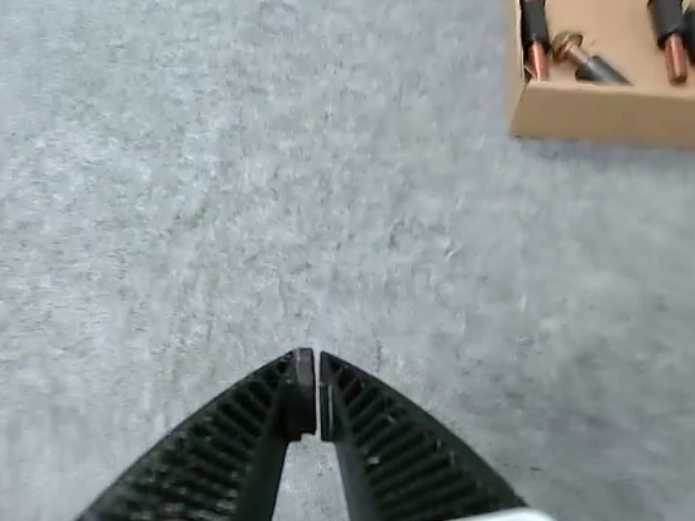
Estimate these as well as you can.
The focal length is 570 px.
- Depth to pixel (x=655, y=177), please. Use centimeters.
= 30
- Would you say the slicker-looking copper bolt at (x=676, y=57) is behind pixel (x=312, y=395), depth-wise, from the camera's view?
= yes
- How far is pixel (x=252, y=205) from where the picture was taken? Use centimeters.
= 31
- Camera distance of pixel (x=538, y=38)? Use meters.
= 0.33
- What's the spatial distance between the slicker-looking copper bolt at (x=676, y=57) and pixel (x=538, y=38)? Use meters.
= 0.08
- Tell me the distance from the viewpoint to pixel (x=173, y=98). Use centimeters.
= 34
